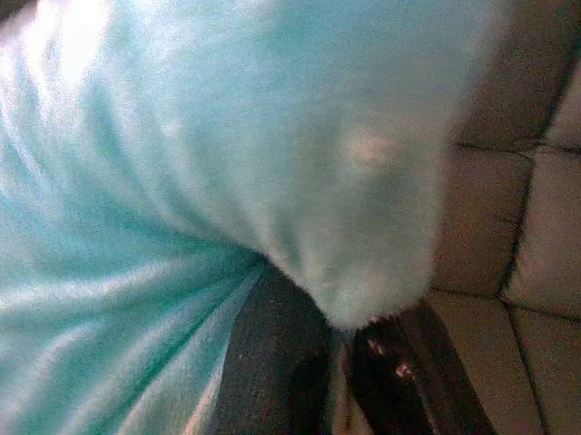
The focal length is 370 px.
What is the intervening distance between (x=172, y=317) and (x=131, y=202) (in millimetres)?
30

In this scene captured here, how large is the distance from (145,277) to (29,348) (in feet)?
0.121

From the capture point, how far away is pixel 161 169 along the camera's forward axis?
0.241ft

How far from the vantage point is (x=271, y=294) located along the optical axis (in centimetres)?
6.9

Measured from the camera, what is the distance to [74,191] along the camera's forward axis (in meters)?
0.091

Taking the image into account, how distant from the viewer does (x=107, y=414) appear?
8.4 centimetres

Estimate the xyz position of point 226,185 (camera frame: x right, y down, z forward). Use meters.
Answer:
(-0.011, -0.005, 0.065)

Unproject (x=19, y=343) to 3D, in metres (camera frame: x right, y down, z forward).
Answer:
(-0.070, 0.034, 0.095)

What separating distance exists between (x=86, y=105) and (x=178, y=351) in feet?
0.195

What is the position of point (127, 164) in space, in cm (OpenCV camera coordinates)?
(-3.5, -1.1, 7.9)

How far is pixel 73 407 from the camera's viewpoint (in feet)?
0.286

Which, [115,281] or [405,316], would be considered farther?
[115,281]

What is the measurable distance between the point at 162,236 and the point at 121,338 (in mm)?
28

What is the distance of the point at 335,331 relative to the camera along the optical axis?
0.221 feet

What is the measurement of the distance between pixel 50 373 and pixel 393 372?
84 millimetres

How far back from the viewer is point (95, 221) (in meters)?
0.091

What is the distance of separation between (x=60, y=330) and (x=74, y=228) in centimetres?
2.7

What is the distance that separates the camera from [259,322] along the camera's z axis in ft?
0.215

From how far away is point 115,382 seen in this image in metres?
0.086

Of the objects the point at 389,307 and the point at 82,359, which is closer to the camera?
the point at 389,307
